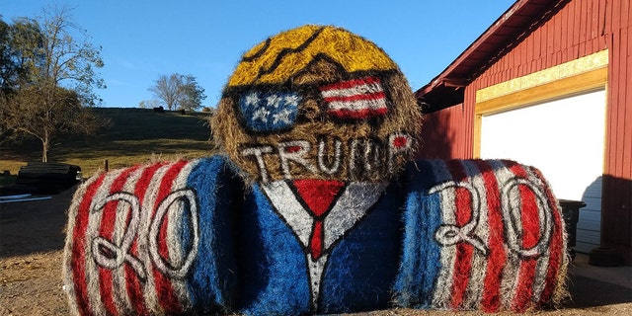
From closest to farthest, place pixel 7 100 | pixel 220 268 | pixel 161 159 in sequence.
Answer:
1. pixel 220 268
2. pixel 161 159
3. pixel 7 100

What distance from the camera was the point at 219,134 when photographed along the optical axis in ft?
12.3

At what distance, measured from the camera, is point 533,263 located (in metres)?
3.75

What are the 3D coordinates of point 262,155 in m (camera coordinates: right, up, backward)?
(-0.40, 0.02, -3.63)

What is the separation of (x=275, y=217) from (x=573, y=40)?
18.5 feet

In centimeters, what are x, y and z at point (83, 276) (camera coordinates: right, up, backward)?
(-170, -86, -357)

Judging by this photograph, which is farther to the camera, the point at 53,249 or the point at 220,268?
the point at 53,249

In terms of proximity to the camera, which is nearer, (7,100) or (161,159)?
(161,159)

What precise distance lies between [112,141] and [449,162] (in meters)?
32.1

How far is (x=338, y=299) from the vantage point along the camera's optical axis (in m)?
3.74

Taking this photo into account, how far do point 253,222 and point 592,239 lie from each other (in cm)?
497

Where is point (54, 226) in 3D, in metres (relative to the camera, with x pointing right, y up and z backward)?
(-4.81, -1.26, -9.01)

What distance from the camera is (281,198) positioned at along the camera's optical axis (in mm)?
3701

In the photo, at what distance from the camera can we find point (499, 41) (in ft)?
29.0

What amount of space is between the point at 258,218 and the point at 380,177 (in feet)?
3.25

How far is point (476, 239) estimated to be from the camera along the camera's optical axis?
12.3ft

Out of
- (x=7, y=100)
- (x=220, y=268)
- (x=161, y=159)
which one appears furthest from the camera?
(x=7, y=100)

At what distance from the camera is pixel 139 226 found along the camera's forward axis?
11.8ft

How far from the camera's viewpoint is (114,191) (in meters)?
3.75

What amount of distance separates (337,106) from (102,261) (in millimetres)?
2059

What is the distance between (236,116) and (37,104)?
25.4 meters

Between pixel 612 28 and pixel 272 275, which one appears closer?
pixel 272 275

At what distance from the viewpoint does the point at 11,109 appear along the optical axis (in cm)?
2488
